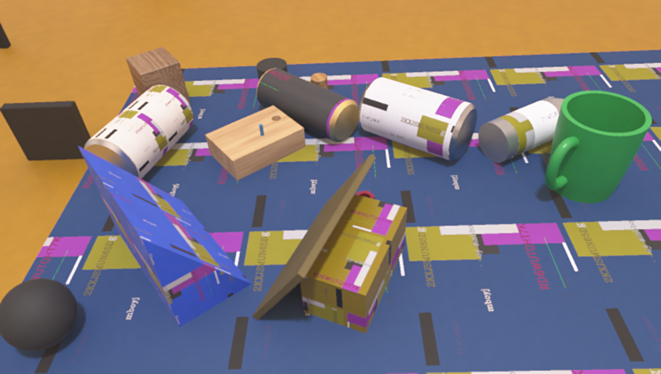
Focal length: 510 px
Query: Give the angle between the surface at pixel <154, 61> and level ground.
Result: About 0°.
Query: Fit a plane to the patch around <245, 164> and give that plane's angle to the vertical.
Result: About 0°.
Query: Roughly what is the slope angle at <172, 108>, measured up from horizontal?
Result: About 53°.
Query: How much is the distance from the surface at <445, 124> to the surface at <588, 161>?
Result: About 0.142 m.
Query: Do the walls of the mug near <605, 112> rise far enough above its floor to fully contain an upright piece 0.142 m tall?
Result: No.
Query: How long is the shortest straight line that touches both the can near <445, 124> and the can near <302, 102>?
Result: About 0.005 m.
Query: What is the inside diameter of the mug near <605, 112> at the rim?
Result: About 0.069 m.
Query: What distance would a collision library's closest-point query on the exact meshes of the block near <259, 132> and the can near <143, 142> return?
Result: About 0.034 m.
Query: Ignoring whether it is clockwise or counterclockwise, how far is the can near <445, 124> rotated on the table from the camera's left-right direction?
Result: About 35°.
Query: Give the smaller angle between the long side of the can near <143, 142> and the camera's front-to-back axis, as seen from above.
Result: About 22°.
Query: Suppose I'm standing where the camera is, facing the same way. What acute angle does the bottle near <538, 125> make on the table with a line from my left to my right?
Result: About 30°.
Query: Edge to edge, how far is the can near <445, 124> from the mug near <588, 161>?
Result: About 0.084 m.
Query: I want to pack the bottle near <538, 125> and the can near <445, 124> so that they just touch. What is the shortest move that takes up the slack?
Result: About 0.006 m.
